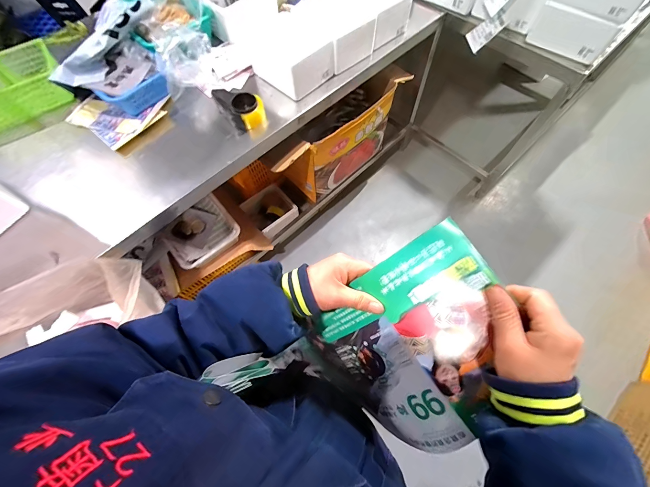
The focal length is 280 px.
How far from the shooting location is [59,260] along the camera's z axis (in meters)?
0.677

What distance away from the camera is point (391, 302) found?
31.8 cm

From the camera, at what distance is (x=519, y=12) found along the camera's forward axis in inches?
35.62

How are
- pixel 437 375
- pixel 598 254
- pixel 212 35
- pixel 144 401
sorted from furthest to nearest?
pixel 598 254 → pixel 212 35 → pixel 437 375 → pixel 144 401

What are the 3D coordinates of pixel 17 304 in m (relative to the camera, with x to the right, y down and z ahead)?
(-0.698, 0.138, 0.625)

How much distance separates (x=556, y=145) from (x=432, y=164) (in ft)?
2.187

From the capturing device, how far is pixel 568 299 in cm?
131.7

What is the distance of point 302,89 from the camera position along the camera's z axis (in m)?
0.860

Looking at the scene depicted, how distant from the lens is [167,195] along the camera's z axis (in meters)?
1.025

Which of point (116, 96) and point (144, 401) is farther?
point (116, 96)

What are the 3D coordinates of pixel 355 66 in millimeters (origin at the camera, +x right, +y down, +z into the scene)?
(104, -610, 945)

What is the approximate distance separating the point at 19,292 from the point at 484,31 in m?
1.565

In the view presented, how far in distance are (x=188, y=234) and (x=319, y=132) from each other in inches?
27.63

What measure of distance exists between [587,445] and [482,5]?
1.283 metres

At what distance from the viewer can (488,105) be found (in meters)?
1.854

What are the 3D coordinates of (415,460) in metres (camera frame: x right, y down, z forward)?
(0.329, 0.788, 0.998)

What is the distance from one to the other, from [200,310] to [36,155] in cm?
94.8

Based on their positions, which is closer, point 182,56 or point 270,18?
point 182,56

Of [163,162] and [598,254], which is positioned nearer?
[163,162]

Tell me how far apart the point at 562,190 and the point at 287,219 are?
4.898 ft

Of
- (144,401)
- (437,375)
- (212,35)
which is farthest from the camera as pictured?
(212,35)

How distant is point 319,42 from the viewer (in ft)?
3.338

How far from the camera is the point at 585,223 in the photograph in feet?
4.611
